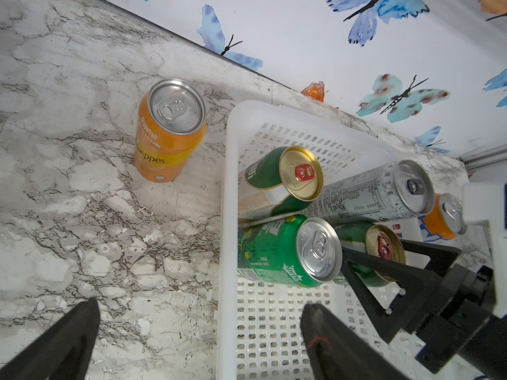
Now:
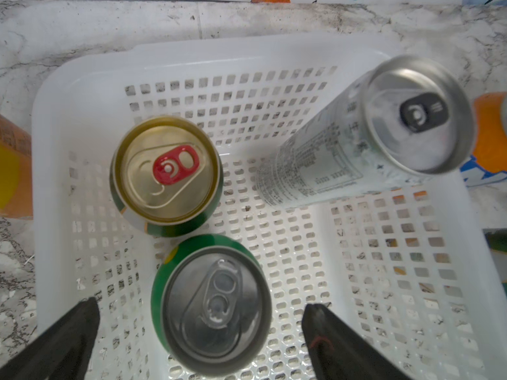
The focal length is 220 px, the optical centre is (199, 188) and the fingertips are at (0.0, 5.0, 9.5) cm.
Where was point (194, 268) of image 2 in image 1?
[309, 226]
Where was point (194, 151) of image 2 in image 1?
[312, 169]
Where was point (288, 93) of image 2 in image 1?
[334, 157]
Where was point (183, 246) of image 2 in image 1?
[297, 216]
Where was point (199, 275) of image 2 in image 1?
[311, 230]
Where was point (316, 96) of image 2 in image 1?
[347, 164]
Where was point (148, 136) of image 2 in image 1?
[292, 153]
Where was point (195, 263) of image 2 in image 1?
[310, 223]
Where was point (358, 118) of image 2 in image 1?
[391, 180]
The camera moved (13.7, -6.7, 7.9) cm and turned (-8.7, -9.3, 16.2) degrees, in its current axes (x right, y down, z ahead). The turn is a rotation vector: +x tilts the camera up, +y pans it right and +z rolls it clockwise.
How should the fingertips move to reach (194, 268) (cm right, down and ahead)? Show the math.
Match in image 1: (309, 226)
Lens distortion: small
With the camera's turn undone = (309, 226) rotated by (8.7, 9.3, -16.2) degrees = (359, 154)
Parallax in x = 359 - 194 = 165 px
Pixels from centre = 359 - 199 = 160 px
Depth = (focal length · move right - pixels from centre · move ahead) / parallax = (220 · 13.7 - 160 · 7.9) / 165 = (3014 - 1264) / 165 = 1750 / 165 = 10.6 cm
Right of the camera ≈ -0.2 cm
Down from the camera ≈ 3.6 cm
From the fingertips = (right, down, depth) - fingertips = (-0.2, 3.6, 10.6) - (0.0, 5.0, 9.5) = (-0.2, -1.4, 1.1) cm
If I closed now, would that point be between the fingertips? no
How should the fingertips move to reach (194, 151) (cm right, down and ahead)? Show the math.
Match in image 1: (312, 169)
Lens distortion: small
With the camera's turn undone = (312, 169) rotated by (8.7, 9.3, -16.2) degrees = (350, 90)
Parallax in x = 350 - 194 = 156 px
Pixels from centre = 350 - 199 = 151 px
Depth = (focal length · move right - pixels from centre · move ahead) / parallax = (220 · 13.7 - 151 · 7.9) / 156 = (3014 - 1192.9) / 156 = 1821.1 / 156 = 11.7 cm
Right of the camera = (x - centre x) · depth / focal length = (194 - 199) · 11.7 / 220 = -0.3 cm
Down from the camera = (y - centre y) · depth / focal length = (151 - 188) · 11.7 / 220 = -2.0 cm
From the fingertips = (right, down, depth) - fingertips = (-0.3, -2.0, 11.7) - (0.0, 5.0, 9.5) = (-0.3, -7.0, 2.2) cm
If I closed now, would that point be between the fingertips? no
